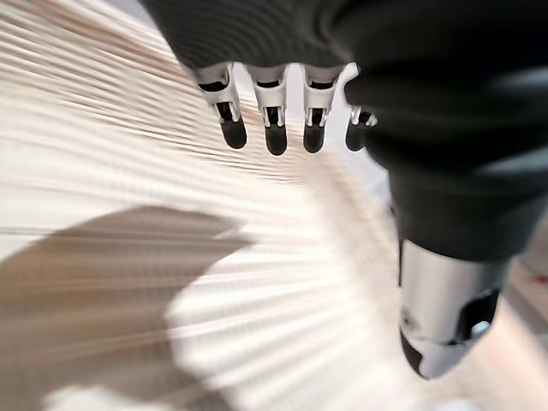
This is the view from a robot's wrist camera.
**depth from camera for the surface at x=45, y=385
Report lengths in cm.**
10.3

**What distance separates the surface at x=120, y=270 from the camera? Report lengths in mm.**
142

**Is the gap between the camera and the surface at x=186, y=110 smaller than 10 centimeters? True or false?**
false

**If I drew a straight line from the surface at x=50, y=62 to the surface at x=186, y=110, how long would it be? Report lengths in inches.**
3.3

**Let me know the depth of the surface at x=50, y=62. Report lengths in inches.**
6.2

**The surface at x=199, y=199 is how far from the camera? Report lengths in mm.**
205

